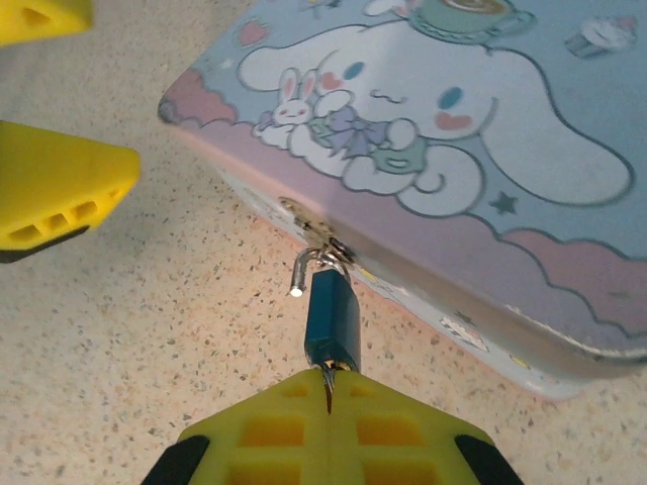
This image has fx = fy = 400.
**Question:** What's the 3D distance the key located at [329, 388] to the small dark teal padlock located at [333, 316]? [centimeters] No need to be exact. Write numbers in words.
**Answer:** Two centimetres

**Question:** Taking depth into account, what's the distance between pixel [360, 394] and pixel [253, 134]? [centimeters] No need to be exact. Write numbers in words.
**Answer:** Nine centimetres

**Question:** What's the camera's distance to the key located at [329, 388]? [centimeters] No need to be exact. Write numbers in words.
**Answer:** Eight centimetres

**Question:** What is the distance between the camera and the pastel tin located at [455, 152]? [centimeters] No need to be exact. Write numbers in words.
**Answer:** Ten centimetres

